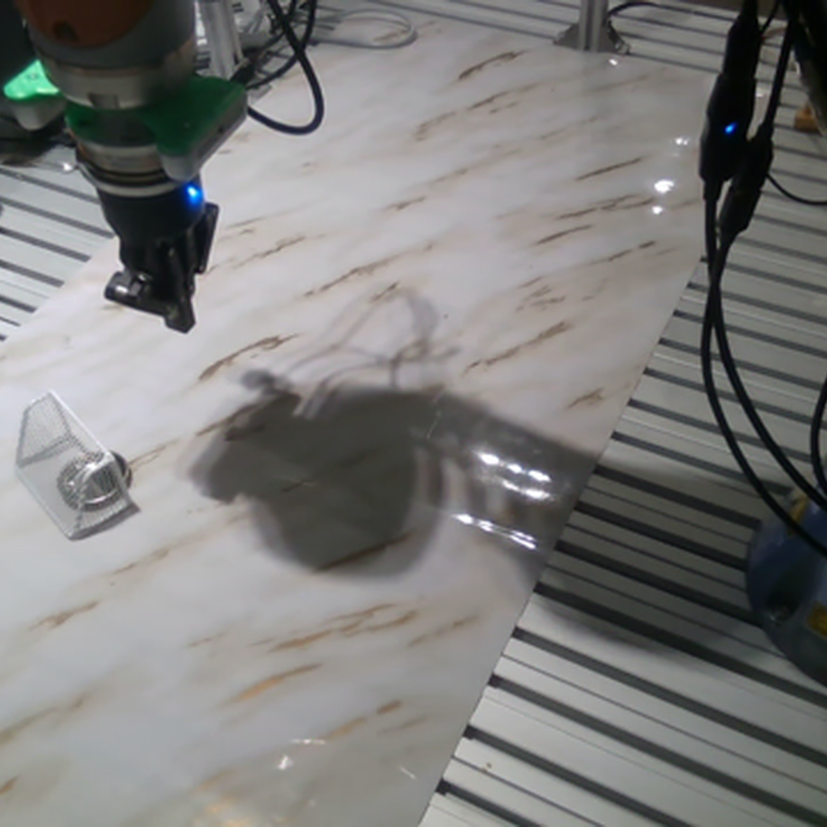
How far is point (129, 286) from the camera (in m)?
0.798
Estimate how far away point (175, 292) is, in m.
0.851
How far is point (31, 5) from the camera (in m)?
0.611
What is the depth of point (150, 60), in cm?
65.1
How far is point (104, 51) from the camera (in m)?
0.632
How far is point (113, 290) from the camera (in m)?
0.796
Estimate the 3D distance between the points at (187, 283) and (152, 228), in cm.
10.1
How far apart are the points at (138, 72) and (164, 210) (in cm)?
12.5
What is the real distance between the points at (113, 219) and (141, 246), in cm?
2.8
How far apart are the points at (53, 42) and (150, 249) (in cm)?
19.1
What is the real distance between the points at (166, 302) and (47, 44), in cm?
25.3
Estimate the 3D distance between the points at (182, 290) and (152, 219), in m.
0.119
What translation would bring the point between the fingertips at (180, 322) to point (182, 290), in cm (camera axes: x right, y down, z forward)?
0.9, -2.4, -2.9
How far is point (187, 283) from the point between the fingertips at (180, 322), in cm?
5.0
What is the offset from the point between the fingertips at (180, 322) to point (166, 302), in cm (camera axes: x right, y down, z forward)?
0.1, -1.2, -4.9
